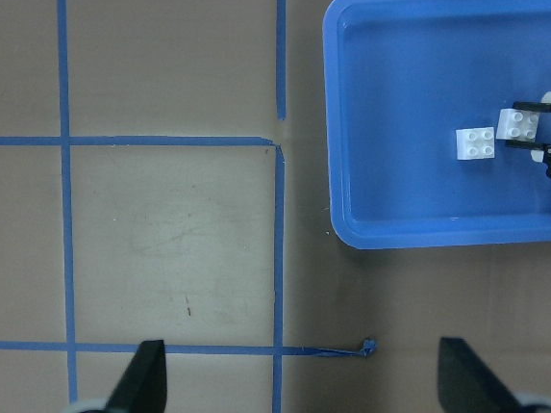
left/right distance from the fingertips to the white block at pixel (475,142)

204 millimetres to the right

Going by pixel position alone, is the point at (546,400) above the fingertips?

no

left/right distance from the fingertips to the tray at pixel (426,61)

157 millimetres to the right

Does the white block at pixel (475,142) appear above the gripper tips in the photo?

yes

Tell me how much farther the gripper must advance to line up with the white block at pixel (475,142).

315 millimetres

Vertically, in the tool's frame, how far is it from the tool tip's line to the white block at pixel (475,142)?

67 millimetres up

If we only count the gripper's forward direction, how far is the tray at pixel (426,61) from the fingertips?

337 millimetres

